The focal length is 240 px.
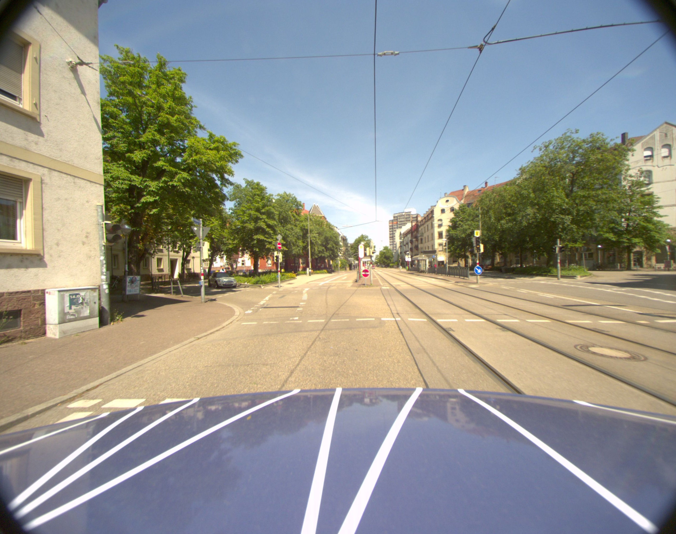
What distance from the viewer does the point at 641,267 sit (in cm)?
3505

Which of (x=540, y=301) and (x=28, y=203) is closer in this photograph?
(x=28, y=203)

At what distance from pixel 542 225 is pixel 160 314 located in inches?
1135

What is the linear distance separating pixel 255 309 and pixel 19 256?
6.49 metres

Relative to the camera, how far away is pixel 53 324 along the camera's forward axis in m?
5.24

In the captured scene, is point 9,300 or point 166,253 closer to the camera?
point 9,300

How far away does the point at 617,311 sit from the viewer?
24.6ft

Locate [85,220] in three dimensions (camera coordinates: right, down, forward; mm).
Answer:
(-6615, -1287, 6194)

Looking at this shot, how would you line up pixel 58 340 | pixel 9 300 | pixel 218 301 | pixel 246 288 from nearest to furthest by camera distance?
1. pixel 9 300
2. pixel 58 340
3. pixel 218 301
4. pixel 246 288

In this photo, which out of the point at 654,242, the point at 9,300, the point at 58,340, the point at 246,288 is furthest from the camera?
the point at 654,242

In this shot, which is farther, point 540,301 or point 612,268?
point 612,268

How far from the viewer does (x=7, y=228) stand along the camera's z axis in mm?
5171

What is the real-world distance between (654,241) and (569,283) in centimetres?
2425

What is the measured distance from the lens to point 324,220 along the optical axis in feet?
215

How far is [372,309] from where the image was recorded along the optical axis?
8.90 m

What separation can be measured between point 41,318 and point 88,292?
3.29 feet

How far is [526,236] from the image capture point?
27.7 metres

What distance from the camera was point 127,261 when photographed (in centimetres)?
1413

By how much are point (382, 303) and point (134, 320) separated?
29.1 ft

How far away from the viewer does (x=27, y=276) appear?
5.14 m

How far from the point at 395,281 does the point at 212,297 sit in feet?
53.5

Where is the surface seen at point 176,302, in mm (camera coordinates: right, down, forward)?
(-8875, 1761, 12903)

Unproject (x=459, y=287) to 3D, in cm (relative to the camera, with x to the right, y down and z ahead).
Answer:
(854, 125, 1680)
